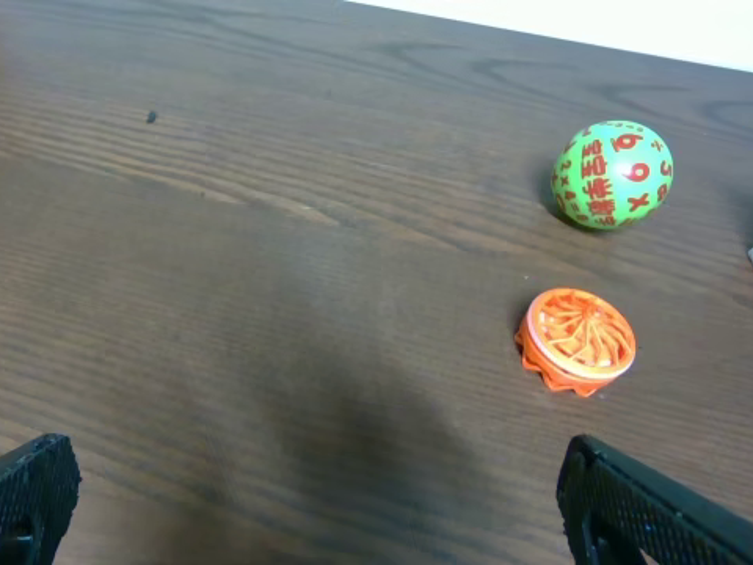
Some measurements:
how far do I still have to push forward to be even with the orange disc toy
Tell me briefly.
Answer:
About 5.3 inches along the axis.
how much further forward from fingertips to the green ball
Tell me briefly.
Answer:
About 8.6 inches along the axis.
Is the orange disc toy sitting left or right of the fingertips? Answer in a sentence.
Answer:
I'm going with right.
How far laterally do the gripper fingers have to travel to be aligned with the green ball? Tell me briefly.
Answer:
Looks like 6.8 inches right.
